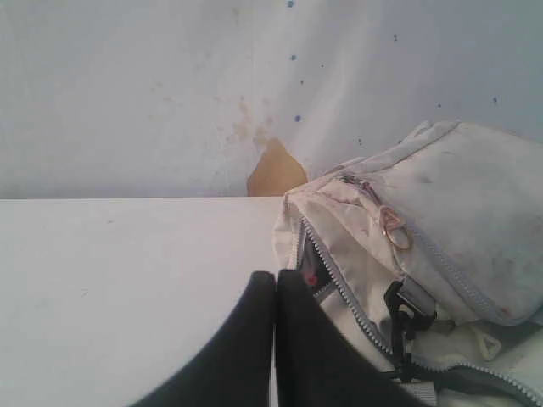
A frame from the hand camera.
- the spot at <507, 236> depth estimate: 39.0 cm.
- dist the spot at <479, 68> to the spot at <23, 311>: 76.2 cm.
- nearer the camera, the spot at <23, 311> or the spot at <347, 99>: The spot at <23, 311>.
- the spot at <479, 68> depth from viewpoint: 71.9 cm.
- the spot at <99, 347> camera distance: 41.8 cm.
